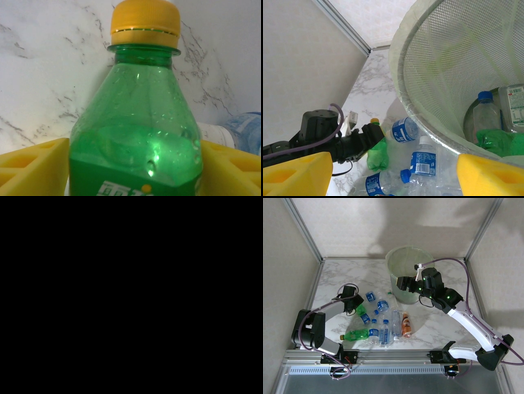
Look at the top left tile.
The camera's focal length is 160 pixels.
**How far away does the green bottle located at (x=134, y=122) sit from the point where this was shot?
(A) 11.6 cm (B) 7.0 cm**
B

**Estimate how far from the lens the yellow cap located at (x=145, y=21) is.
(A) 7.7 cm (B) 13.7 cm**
A

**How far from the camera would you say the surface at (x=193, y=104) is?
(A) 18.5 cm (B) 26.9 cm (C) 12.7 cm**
C

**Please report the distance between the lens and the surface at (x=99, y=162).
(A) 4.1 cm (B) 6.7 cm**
B

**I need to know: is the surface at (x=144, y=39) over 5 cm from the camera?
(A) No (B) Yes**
B

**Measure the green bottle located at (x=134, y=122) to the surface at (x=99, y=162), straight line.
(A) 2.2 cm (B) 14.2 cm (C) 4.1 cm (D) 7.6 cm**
A

